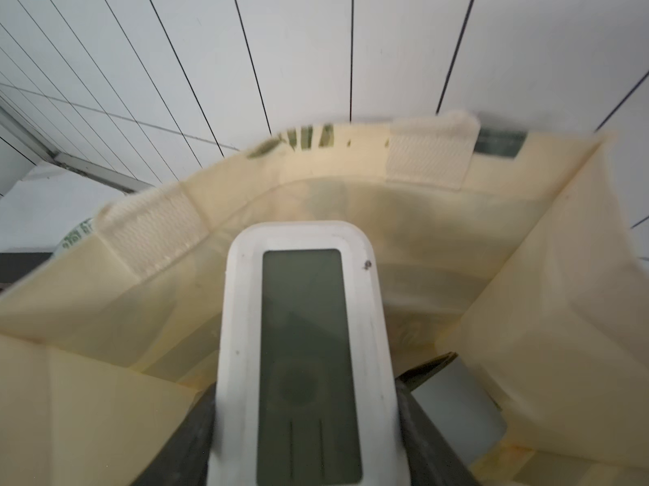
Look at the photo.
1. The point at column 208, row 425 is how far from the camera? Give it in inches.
2.6 inches
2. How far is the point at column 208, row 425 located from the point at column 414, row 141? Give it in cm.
14.1 centimetres
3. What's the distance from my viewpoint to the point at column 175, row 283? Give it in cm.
14.2 centimetres
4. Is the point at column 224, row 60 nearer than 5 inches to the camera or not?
no
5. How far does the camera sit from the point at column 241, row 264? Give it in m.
0.093 metres
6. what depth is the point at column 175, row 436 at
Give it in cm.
5.8 centimetres
